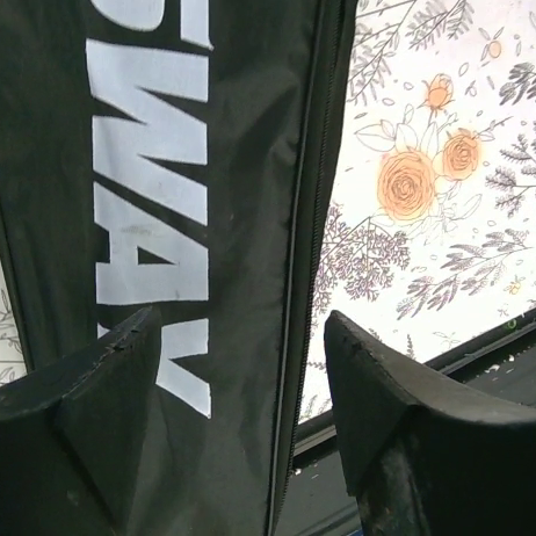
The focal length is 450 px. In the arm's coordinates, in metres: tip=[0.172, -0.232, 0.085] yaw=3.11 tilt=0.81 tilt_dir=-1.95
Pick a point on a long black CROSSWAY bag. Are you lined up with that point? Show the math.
Long black CROSSWAY bag: pixel (156, 118)
Spot straight below the gripper: (201, 293)
Offset right in the picture ≈ -0.019 m
Offset up in the picture ≈ 0.073 m
Picture right, in the arm's axes = (cos(yaw), sin(yaw)) = (cos(3.11), sin(3.11)) = (-1.000, 0.032)
Picture up, in the arm's axes = (-sin(yaw), cos(yaw)) = (-0.032, -1.000)
Move = offset right · picture right + offset up · picture up = -0.019 · (-1.000, 0.032) + 0.073 · (-0.032, -1.000) = (0.017, -0.074) m
New position = tip + move = (0.172, -0.232) + (0.017, -0.074) = (0.189, -0.306) m
Distance to move = √(0.017² + (-0.074)²) = 0.076 m
Lined up (within 0.02 m)? 0.076 ≥ 0.02, so no
